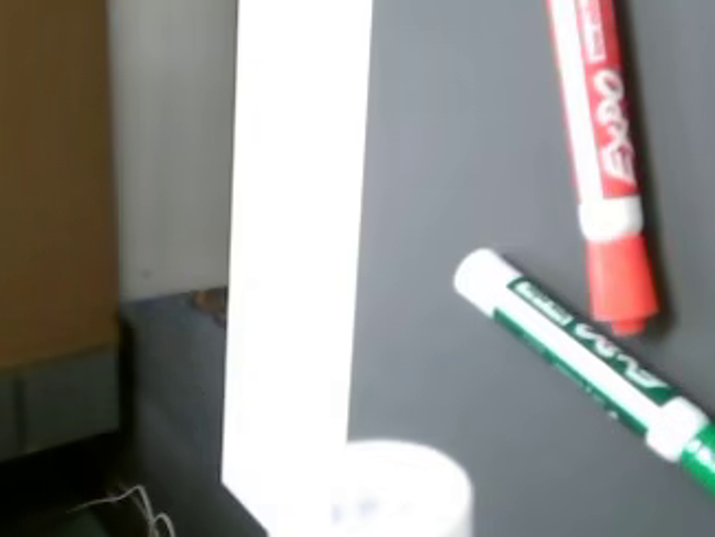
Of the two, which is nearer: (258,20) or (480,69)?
(480,69)

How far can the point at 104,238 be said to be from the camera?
27.62 inches

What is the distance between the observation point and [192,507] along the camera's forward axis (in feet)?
8.464

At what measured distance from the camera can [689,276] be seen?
0.728 feet

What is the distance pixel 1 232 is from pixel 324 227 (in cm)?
38.2

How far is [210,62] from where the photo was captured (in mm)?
711

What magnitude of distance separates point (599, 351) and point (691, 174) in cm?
5.9

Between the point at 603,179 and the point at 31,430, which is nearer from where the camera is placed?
the point at 603,179

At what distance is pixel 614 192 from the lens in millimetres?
222

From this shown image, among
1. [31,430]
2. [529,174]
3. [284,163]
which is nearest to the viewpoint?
[529,174]

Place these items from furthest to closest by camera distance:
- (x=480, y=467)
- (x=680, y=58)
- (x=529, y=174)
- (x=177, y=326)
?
(x=177, y=326)
(x=480, y=467)
(x=529, y=174)
(x=680, y=58)

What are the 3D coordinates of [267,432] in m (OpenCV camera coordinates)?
(-0.054, 0.099, 0.462)

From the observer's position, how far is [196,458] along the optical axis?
248.5cm

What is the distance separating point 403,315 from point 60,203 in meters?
0.435

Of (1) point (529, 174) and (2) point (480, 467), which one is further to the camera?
(2) point (480, 467)

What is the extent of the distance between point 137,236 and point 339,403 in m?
0.394

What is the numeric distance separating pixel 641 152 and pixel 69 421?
10.525 ft

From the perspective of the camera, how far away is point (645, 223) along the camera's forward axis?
231 millimetres

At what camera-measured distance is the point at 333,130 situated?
36.3 centimetres

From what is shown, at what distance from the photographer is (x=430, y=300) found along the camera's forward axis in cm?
32.0

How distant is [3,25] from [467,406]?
0.489m

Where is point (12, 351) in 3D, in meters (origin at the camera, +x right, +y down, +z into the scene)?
(-0.299, 0.072, 0.682)

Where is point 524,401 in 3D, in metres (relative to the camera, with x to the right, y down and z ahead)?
(0.063, 0.050, 0.284)
